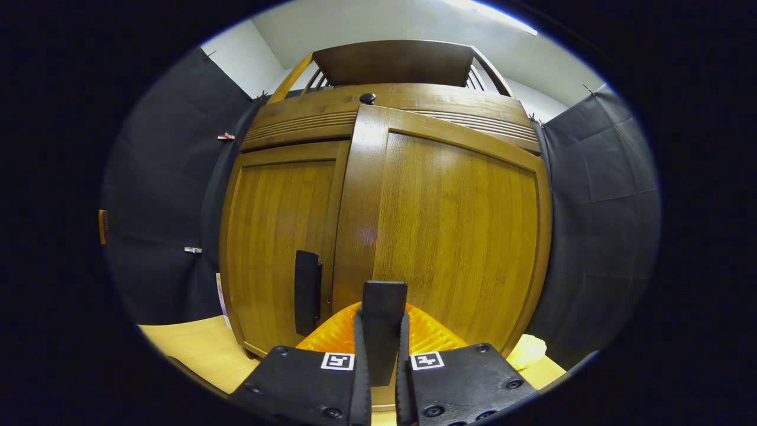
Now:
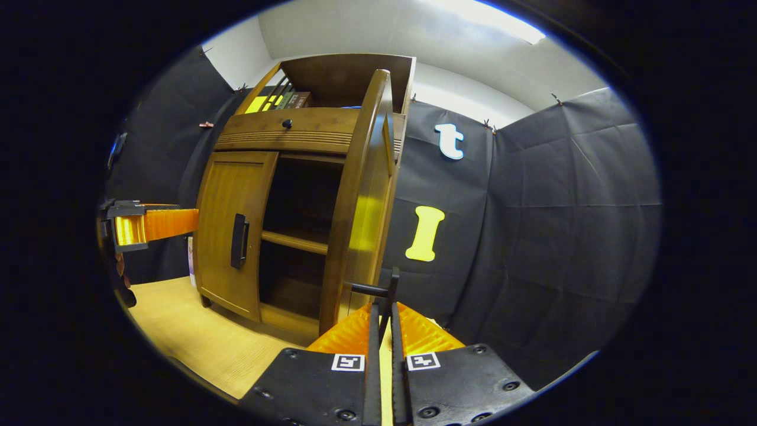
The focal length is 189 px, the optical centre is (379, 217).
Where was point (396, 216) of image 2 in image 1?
hidden
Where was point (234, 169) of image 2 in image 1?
[280, 173]
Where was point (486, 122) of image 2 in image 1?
[532, 116]
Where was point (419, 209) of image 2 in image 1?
hidden
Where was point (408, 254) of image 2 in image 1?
hidden
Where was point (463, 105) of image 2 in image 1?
hidden
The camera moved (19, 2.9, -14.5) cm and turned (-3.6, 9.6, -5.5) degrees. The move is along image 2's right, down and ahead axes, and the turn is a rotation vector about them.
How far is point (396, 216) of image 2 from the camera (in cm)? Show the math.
In image 1: hidden, so can't triangulate
Depth ≈ 96.6 cm
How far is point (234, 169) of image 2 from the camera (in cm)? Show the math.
In image 1: (280, 173)
Lens distortion: too large to triangulate
Depth ≈ 37.8 cm
